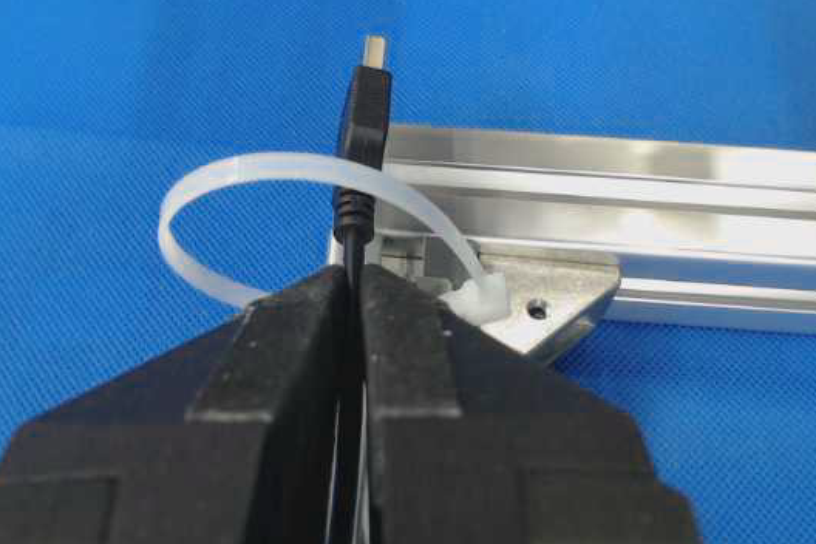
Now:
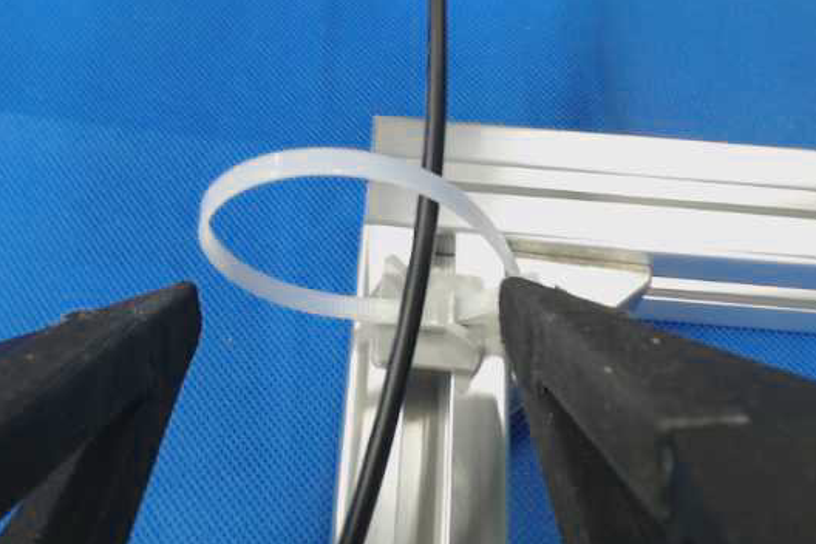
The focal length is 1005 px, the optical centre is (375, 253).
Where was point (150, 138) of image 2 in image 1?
[119, 141]
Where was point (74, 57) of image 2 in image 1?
[44, 61]
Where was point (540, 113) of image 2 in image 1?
[514, 113]
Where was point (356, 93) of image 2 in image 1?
[328, 94]
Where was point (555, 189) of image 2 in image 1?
[524, 190]
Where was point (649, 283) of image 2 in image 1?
[619, 284]
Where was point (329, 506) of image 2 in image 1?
hidden
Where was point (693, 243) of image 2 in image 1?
[663, 243]
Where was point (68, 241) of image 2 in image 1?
[35, 247]
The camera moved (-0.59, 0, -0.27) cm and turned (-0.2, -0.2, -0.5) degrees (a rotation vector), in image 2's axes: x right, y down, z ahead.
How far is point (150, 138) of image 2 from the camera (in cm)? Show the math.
In image 1: (119, 141)
Lens distortion: small
With the camera's turn undone = (119, 141) rotated by (0.2, 0.2, 0.5) degrees = (124, 135)
Disparity in x = 124 − 150 = -26 px
Pixels from centre = 124 − 375 = -251 px
Depth = (focal length × move right − pixels from centre × move ahead) ÷ disparity = (1005 × (-0.59) − (-251) × (-0.27)) ÷ (-26) = (-592.95 − 67.77) ÷ (-26) = -660.72 ÷ (-26) = 25.4 cm
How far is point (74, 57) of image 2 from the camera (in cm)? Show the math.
In image 1: (44, 61)
Lens distortion: small
With the camera's turn undone = (44, 61) rotated by (0.2, 0.2, 0.5) degrees = (49, 55)
Disparity in x = 49 − 74 = -25 px
Pixels from centre = 49 − 375 = -326 px
Depth = (focal length × move right − pixels from centre × move ahead) ÷ disparity = (1005 × (-0.59) − (-326) × (-0.27)) ÷ (-25) = (-592.95 − 88.02) ÷ (-25) = -680.97 ÷ (-25) = 27.2 cm
